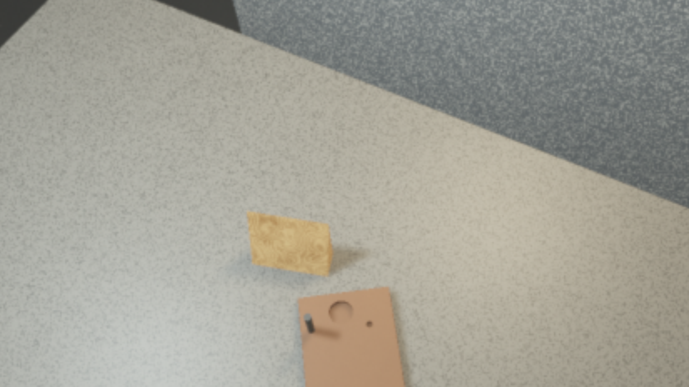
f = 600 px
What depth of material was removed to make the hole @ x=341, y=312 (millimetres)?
5
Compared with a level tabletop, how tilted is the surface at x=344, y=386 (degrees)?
0
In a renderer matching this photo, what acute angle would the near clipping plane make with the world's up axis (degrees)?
60
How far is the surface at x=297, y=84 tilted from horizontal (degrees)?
0
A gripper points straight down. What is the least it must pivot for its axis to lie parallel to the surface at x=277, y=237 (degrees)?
21
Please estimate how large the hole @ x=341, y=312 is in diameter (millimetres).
20
